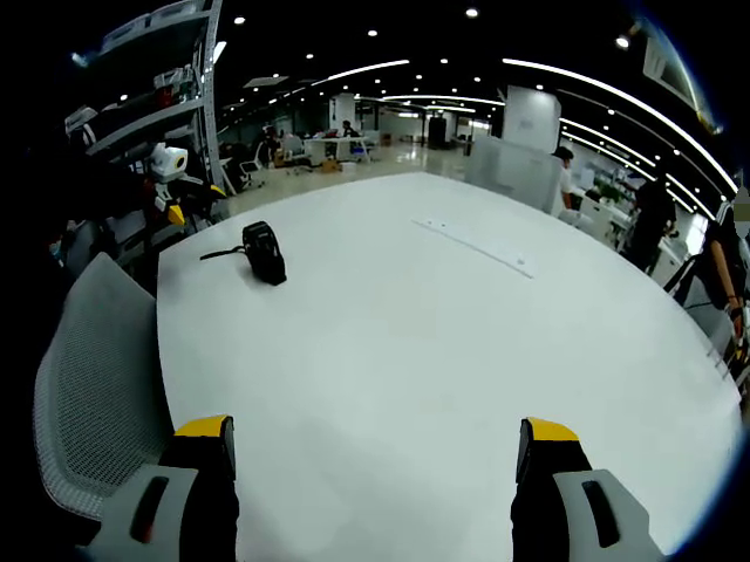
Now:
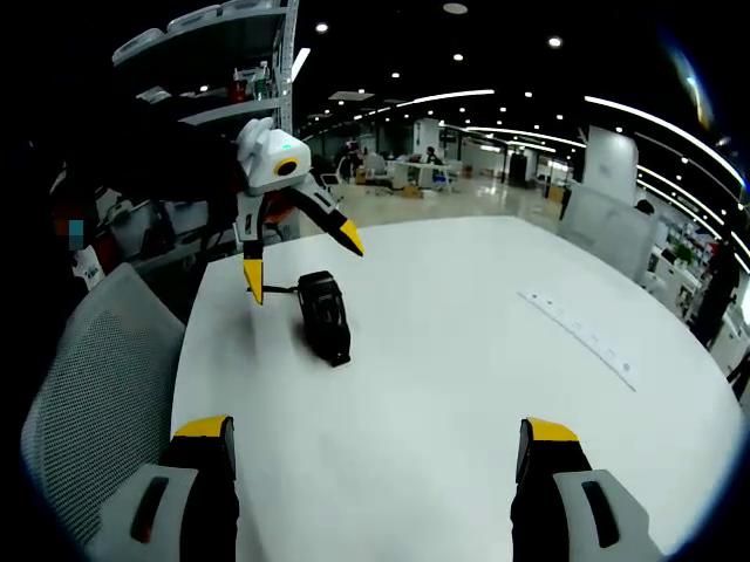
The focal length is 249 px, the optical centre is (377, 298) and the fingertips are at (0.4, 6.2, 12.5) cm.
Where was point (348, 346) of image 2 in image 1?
[284, 269]
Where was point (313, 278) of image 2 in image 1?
[252, 226]
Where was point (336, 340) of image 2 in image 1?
[275, 266]
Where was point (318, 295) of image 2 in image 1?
[257, 234]
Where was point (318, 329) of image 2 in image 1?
[261, 259]
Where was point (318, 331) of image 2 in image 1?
[261, 261]
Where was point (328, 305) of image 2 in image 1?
[266, 239]
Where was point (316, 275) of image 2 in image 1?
[254, 224]
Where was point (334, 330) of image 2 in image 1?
[272, 258]
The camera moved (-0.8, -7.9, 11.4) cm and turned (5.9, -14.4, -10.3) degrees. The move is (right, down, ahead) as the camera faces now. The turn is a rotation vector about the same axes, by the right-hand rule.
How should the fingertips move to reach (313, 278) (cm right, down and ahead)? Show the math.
Match in image 1: (252, 226)
Lens distortion: too large to triangulate
Depth ~ 27.9 cm
Right of the camera ~ -7.4 cm
Down from the camera ~ -2.4 cm
From the fingertips = (right, down, depth) - fingertips = (-7.4, -2.4, 27.9) - (0.4, 6.2, 12.5) = (-7.8, -8.6, 15.4) cm
Between the fingers? no
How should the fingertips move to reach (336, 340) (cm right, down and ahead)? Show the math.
Match in image 1: (275, 266)
Lens distortion: too large to triangulate
Depth ~ 27.6 cm
Right of the camera = (x - centre x) * depth / focal length = (336 - 377) * 27.6 / 249 = -4.5 cm
Down from the camera = (y - centre y) * depth / focal length = (340 - 298) * 27.6 / 249 = 4.7 cm
From the fingertips = (right, down, depth) - fingertips = (-4.5, 4.7, 27.6) - (0.4, 6.2, 12.5) = (-4.9, -1.5, 15.1) cm
Between the fingers? no
